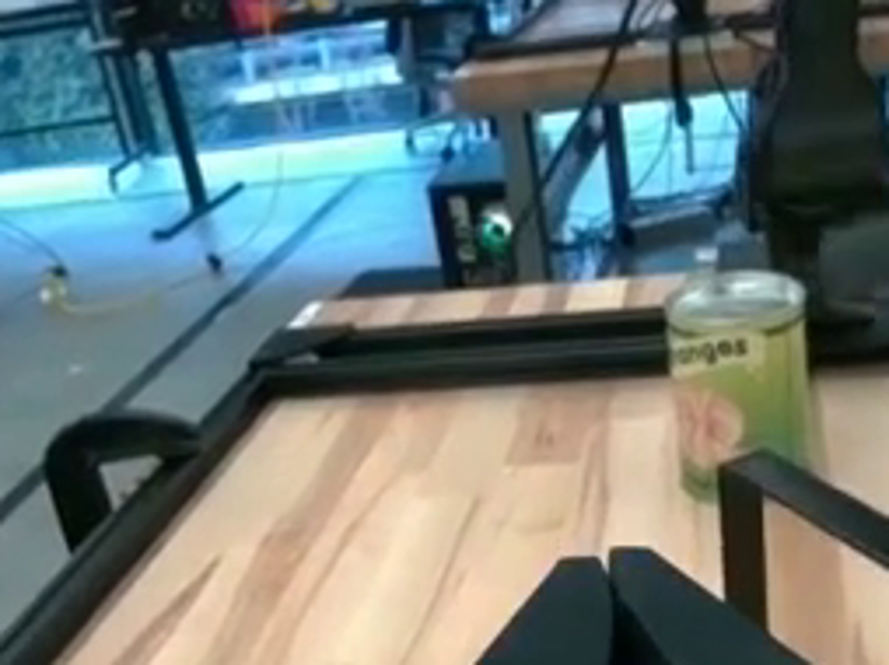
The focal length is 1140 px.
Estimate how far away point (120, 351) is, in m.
3.53
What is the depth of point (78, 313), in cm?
397.3
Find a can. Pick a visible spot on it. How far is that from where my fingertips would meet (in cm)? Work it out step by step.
Where the fingertips would meet: at (599, 602), depth ≈ 11.0 cm
Can: at (736, 309), depth ≈ 54.3 cm
Forward = object depth - fingertip depth = 54.3 - 11.0 = 43.3 cm
Right of the fingertips ≈ 10.6 cm
Down from the fingertips ≈ -6.4 cm
Total distance = √(forward² + right² + down²) = √(43.3² + 10.6² + (-6.4)²) = 45.0 cm
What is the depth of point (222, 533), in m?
0.62
